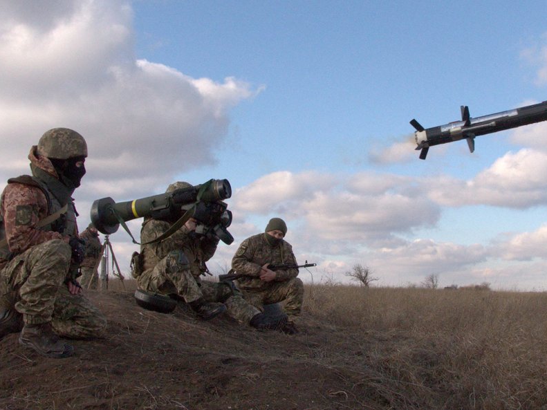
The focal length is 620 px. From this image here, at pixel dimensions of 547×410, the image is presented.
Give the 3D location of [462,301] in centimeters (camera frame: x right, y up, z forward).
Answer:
(383, -197, 1249)

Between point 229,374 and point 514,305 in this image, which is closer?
point 229,374

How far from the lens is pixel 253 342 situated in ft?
21.7

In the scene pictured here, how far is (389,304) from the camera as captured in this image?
37.8 ft

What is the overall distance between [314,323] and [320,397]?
5.01 metres

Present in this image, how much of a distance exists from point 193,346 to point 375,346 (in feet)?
7.20

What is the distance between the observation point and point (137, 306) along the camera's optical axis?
7.07m

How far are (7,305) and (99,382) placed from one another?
4.42 feet

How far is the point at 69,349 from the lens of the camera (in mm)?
4727

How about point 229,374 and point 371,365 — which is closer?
point 229,374

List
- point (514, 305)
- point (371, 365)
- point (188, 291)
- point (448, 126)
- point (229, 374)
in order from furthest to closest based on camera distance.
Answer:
point (514, 305) → point (448, 126) → point (188, 291) → point (371, 365) → point (229, 374)

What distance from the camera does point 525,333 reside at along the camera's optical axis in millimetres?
6395

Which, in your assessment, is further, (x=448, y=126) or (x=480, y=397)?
(x=448, y=126)

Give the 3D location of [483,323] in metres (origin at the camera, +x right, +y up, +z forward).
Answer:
(3.08, -1.75, 9.05)

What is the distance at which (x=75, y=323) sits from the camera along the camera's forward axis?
5.04m

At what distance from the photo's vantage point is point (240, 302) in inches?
307

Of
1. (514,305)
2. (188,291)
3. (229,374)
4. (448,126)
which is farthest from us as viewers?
(514,305)

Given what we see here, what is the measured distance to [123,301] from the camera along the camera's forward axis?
7313 mm

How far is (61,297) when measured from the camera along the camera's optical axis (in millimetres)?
5070

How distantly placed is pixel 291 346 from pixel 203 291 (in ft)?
4.82

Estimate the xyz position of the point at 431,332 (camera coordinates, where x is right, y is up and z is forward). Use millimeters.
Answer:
(2227, -1798, 8694)

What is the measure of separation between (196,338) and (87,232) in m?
3.99

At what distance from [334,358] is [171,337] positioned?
152cm
